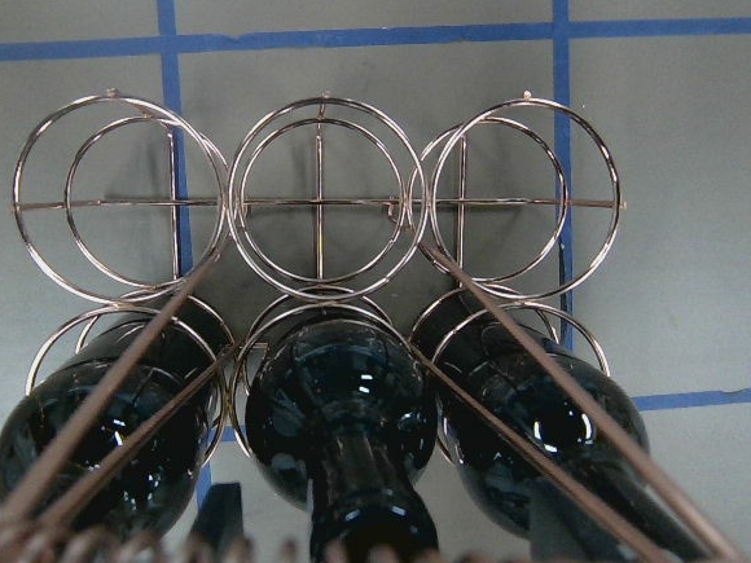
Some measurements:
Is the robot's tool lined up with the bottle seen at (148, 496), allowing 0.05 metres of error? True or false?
False
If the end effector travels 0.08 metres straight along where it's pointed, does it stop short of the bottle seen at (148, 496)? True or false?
False
